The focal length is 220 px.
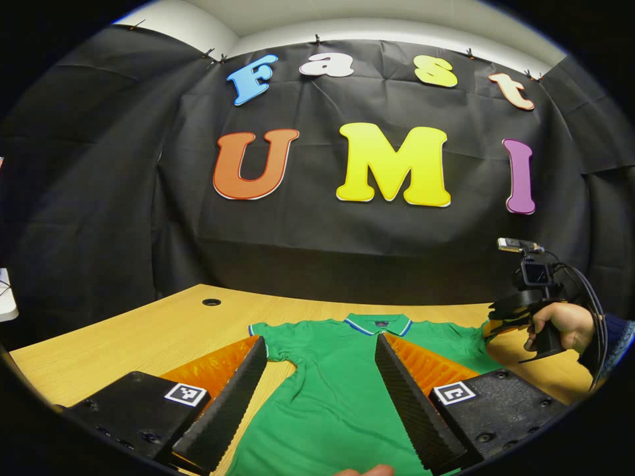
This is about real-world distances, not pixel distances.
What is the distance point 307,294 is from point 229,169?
524 mm

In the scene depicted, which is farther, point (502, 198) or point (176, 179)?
point (176, 179)

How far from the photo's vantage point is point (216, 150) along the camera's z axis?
2.107 feet

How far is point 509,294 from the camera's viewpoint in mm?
499

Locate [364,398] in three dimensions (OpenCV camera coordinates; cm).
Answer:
(6.1, 25.5, 20.9)

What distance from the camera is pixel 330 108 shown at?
0.60 m

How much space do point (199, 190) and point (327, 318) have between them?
2.004 ft

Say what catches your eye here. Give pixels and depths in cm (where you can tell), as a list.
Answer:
- green polo shirt [332, 396]: 21.8 cm
- wooden table [127, 337]

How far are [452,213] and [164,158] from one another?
1.06m

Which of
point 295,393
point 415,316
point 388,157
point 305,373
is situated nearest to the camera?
point 295,393

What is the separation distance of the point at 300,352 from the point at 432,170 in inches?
25.86

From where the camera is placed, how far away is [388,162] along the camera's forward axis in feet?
1.91

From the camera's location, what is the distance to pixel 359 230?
59.3 cm

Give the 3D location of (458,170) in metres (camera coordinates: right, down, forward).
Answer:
(0.449, -0.252, 0.540)

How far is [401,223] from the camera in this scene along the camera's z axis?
57.7 centimetres

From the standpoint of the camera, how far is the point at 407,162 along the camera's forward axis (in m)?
0.57

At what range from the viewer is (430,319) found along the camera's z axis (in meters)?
0.46

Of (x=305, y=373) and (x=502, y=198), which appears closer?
(x=305, y=373)
